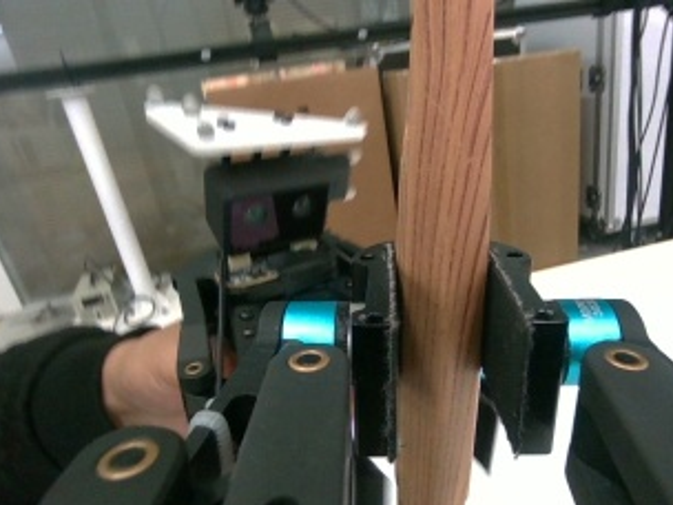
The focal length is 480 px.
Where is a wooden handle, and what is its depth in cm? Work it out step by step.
Position in the image: (448, 138)
Edges: (398, 264), (484, 267)
Span in the image = √((484 - 398)² + (267 - 264)²) = 86 px
True span ≈ 1.6 cm
Depth = focal length × true span / span in the image = 480 × 1.6 / 86 = 8.9 cm
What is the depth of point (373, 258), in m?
0.103
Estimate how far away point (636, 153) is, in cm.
125.9
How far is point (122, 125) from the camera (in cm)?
241.8
